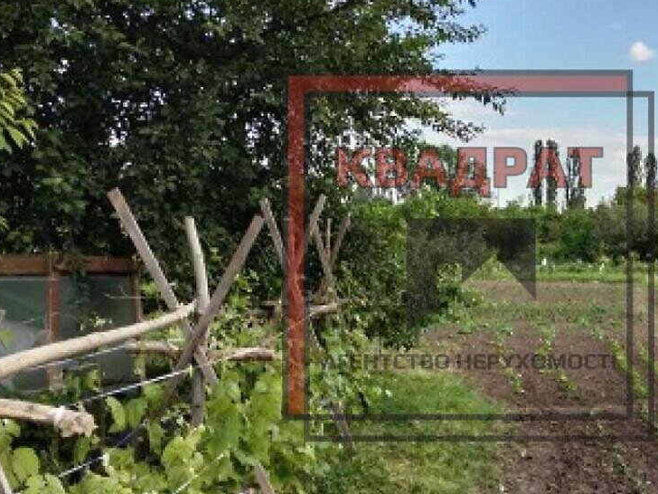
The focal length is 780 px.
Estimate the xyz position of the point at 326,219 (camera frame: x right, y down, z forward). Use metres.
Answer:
(0.00, -0.23, 6.74)

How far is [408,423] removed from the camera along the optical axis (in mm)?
6808

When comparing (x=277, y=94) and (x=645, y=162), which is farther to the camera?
(x=645, y=162)

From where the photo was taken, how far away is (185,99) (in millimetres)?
5677

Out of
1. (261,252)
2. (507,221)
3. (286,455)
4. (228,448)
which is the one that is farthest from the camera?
(507,221)

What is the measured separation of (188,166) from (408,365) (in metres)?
4.66

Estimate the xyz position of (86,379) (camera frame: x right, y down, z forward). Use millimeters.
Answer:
(-1262, 711, 4459)

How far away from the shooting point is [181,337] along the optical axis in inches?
159

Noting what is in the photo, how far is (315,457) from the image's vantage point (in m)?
4.77

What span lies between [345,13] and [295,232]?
170cm

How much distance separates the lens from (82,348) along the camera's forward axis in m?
2.63

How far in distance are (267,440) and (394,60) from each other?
3.64m

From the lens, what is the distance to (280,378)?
4.25 metres

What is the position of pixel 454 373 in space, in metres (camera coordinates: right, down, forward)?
(1.56, 1.56, 9.52)

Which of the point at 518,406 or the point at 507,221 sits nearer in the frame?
the point at 518,406

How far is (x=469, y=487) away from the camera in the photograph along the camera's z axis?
5334 mm

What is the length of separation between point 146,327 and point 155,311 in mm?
2839

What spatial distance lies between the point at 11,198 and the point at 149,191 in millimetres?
1069

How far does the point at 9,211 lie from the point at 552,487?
4.32 metres

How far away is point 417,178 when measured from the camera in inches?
293

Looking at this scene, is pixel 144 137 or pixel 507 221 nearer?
pixel 144 137

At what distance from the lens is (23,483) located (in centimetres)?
290

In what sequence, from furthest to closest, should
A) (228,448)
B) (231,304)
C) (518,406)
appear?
(518,406) → (231,304) → (228,448)
